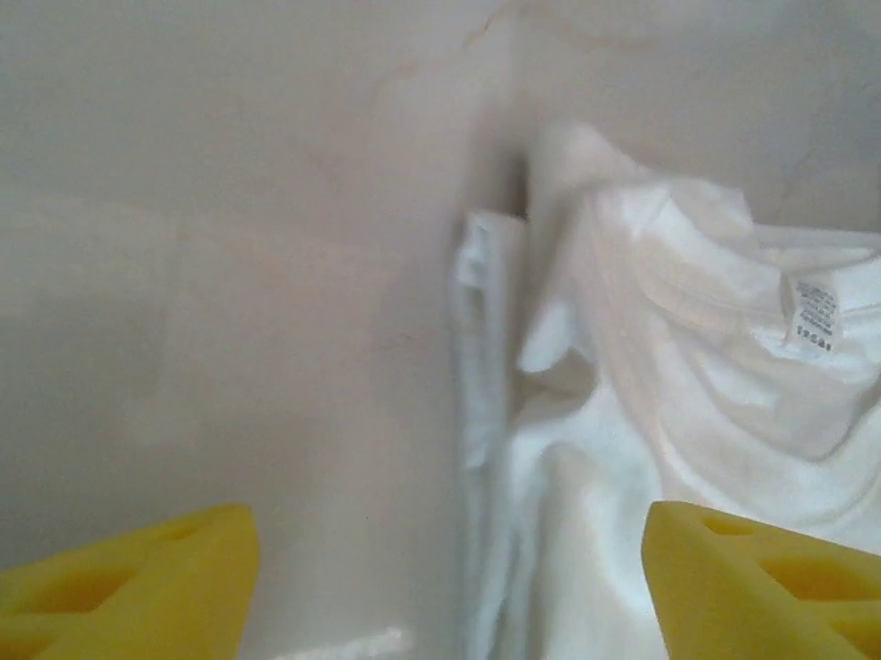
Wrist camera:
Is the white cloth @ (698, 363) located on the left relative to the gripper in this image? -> No
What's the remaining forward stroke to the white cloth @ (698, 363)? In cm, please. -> Roughly 6.8 cm
